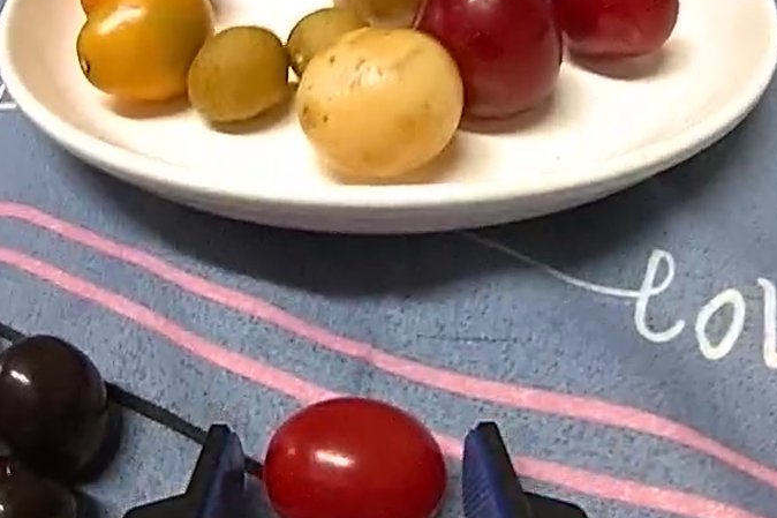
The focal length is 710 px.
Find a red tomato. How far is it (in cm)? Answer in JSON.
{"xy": [357, 477], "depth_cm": 11.0}
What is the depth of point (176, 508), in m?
0.094
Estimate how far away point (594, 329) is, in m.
0.147
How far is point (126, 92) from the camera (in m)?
0.186
